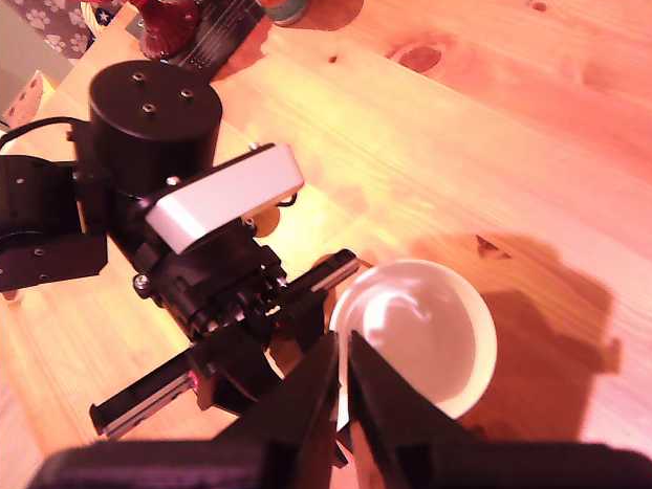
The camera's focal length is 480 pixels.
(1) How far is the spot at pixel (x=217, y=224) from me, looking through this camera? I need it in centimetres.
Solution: Around 20 cm.
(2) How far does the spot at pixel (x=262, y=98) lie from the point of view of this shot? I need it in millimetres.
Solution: Roughly 504 mm.
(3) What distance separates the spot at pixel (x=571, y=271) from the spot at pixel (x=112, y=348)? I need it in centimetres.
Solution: Close to 42 cm.
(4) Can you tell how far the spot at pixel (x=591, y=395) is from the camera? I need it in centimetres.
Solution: The spot at pixel (x=591, y=395) sits about 30 cm away.
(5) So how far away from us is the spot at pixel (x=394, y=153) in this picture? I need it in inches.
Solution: 16 in, roughly.
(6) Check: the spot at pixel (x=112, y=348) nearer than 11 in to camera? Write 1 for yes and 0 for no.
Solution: 0
